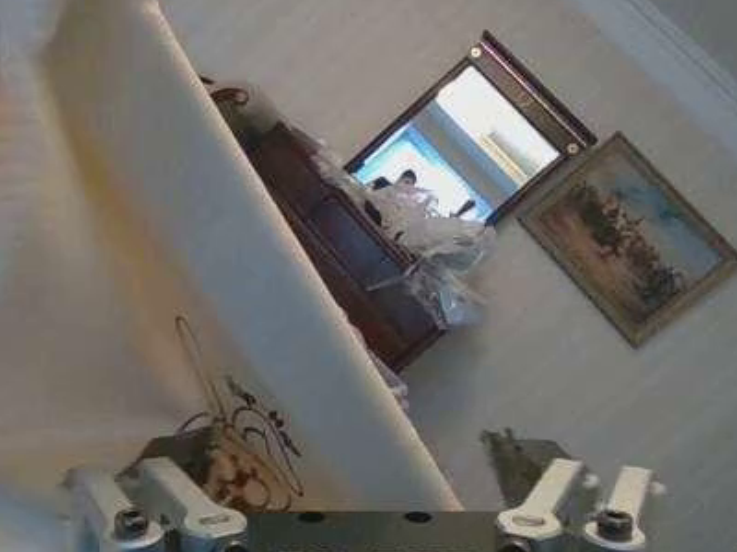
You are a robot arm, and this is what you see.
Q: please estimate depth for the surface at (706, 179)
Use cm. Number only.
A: 339.8
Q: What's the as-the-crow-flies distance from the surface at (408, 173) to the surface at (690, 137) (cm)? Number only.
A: 129.2
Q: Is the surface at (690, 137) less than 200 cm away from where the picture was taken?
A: Nope
